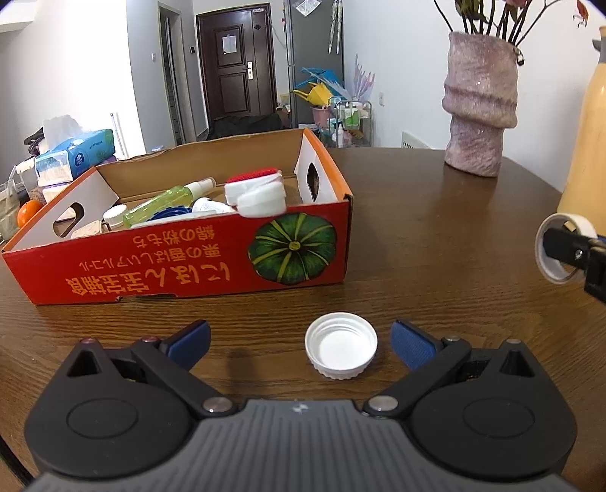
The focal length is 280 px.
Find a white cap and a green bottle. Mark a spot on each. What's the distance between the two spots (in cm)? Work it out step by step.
White cap: pixel (339, 340), depth ≈ 15.7 cm
Green bottle: pixel (180, 195), depth ≈ 31.0 cm
Gap across the image ≈ 20.4 cm
Depth gap = 31.0 - 15.7 = 15.3 cm
Straight-line distance = sqrt(gap across the image^2 + depth gap^2) = sqrt(20.4^2 + 15.3^2) = 25.5 cm
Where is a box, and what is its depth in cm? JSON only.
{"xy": [230, 253], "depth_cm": 18.6}
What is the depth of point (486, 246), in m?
0.25
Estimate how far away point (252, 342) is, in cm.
17.6
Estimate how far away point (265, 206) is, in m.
0.14
